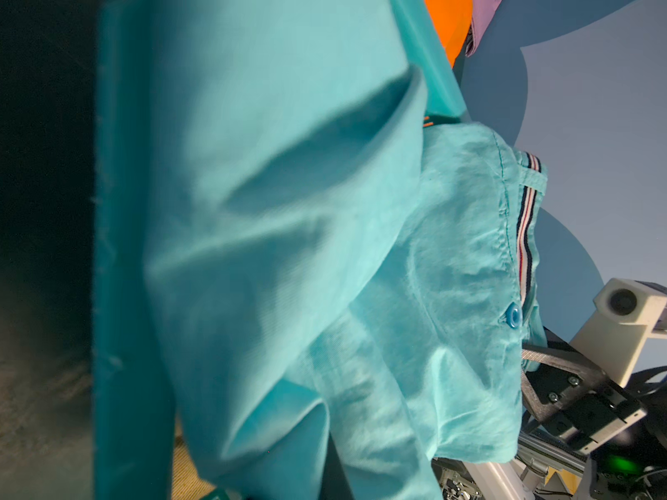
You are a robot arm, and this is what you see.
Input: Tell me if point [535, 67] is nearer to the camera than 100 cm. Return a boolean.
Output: true
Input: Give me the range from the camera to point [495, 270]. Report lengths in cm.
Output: 18.1 cm.
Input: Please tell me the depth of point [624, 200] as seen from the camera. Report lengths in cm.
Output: Depth: 53.8 cm.
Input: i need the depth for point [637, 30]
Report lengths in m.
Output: Looks like 0.468 m.
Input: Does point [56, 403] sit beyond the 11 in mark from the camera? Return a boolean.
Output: false
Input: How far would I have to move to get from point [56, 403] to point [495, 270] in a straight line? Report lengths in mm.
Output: Around 246 mm, point to point.
